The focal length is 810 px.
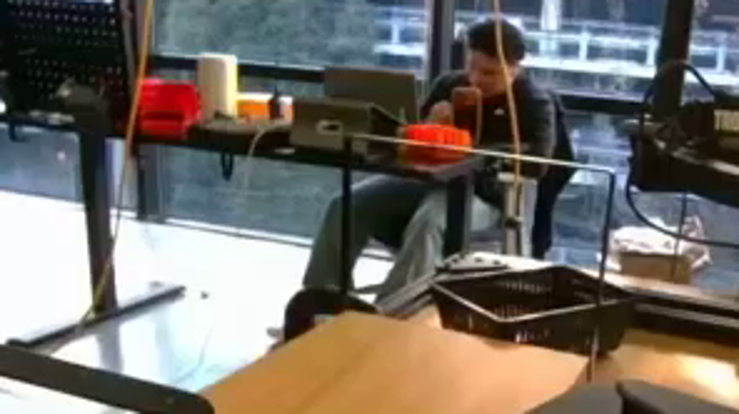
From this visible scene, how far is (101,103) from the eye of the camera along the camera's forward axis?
2.349 metres

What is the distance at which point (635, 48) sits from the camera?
2.613m

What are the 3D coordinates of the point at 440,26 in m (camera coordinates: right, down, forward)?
(0.257, -0.627, 2.893)

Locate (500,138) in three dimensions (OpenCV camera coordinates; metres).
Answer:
(0.343, -0.179, 2.108)

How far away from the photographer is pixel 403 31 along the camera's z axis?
2971mm

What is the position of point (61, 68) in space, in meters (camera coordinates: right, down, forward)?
(-0.801, -0.361, 2.414)

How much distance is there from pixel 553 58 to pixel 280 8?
104.2 cm

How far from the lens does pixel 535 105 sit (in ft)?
6.971

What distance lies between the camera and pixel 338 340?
64.8 cm

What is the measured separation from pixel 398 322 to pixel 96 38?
1.882 meters

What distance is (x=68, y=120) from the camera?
2431 mm

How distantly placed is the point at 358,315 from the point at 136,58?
1785 mm

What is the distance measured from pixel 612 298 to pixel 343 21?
2452 millimetres

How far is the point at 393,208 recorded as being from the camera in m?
2.265

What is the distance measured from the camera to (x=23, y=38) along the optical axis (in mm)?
2451

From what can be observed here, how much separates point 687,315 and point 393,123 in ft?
3.844

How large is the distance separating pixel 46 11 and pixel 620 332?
2081 millimetres

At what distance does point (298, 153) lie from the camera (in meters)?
2.004
